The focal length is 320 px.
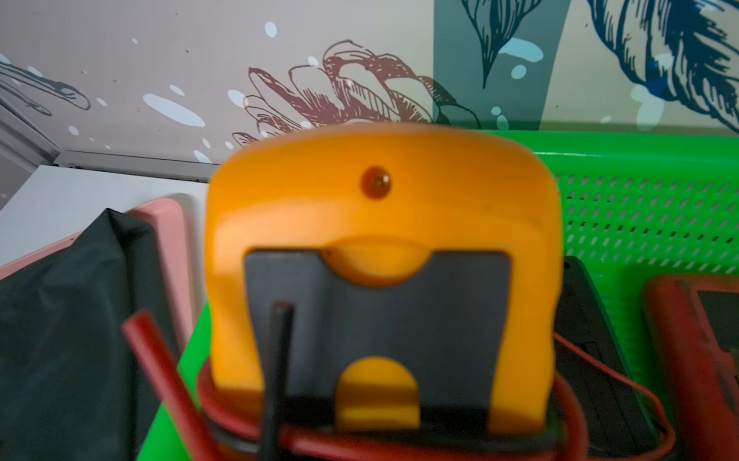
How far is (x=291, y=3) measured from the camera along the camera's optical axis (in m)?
0.245

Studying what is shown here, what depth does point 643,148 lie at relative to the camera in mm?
166

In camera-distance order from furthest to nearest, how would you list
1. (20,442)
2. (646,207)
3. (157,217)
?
(157,217) > (20,442) > (646,207)

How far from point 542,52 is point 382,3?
118 mm

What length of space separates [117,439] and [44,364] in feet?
0.342

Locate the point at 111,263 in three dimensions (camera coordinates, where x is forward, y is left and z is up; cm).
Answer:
(29.2, 23.3, -2.8)

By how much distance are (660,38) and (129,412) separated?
0.432m

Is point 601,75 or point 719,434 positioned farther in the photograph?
point 601,75

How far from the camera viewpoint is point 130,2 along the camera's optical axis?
27.6 cm

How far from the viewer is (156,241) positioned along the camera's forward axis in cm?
30.6

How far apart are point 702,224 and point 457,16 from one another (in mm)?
196

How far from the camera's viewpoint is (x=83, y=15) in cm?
29.7

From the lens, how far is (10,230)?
0.365 m

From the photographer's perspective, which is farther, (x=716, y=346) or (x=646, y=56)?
(x=646, y=56)

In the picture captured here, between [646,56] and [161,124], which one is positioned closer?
[646,56]

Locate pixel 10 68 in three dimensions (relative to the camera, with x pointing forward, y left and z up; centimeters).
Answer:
(37.2, 40.8, 17.2)

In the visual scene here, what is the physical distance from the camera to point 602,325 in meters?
0.178

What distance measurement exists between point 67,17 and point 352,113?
278mm

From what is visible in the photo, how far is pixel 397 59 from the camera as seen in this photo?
0.825ft

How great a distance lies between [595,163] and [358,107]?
0.633ft

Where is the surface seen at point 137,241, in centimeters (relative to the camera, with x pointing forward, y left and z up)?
(30.4, 21.8, -1.0)

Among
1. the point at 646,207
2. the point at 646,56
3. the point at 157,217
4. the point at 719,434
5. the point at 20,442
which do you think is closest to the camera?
the point at 719,434

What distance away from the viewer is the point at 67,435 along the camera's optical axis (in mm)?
234
